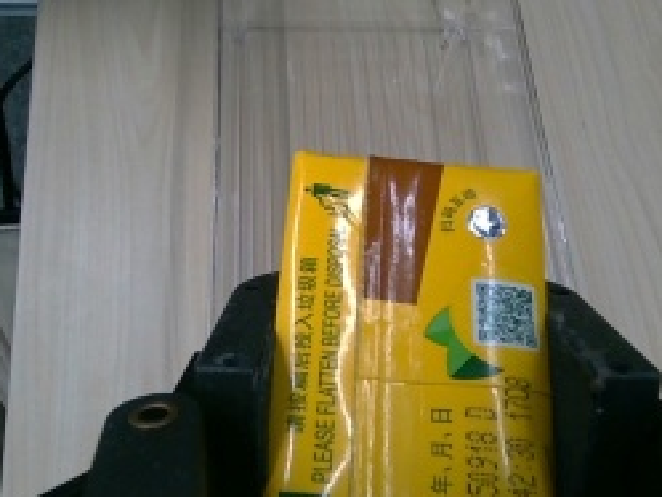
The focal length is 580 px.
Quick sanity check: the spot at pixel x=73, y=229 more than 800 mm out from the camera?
no
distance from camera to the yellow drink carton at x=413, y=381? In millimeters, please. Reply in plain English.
Roughly 69 mm from the viewpoint.
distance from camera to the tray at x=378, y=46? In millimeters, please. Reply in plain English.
I'd estimate 384 mm.
